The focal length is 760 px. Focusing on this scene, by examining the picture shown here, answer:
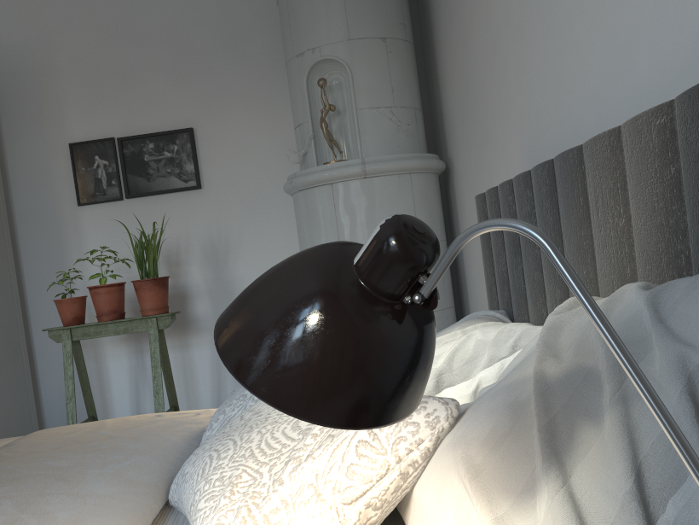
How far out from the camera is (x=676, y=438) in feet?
1.20

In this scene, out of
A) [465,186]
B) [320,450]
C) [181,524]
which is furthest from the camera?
[465,186]

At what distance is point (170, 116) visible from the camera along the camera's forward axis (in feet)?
13.5

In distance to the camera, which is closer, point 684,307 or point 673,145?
point 684,307

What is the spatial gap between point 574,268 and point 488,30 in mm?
1415

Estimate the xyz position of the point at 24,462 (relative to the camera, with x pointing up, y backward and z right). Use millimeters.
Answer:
(-371, -1369, -604)

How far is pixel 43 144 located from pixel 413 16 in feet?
6.96

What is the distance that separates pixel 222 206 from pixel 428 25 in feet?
4.64

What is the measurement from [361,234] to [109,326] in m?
1.31

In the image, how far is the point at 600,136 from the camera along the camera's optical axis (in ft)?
3.73

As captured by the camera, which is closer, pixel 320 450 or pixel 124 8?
pixel 320 450

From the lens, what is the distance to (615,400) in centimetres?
70

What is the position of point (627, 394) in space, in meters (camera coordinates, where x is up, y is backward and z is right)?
(-0.12, -0.70, 0.26)

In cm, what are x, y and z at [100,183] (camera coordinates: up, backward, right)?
(43, -409, -136)

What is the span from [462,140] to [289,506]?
8.47ft

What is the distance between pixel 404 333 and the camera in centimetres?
48

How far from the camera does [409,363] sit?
482 mm

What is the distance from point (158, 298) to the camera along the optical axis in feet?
11.8

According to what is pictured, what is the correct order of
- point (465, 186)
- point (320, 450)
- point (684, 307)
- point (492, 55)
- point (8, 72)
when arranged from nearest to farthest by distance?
point (684, 307) → point (320, 450) → point (492, 55) → point (465, 186) → point (8, 72)

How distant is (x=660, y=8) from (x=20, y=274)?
145 inches

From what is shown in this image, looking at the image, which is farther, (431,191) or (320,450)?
(431,191)

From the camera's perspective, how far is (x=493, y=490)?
742 mm

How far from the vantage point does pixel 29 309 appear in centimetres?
410
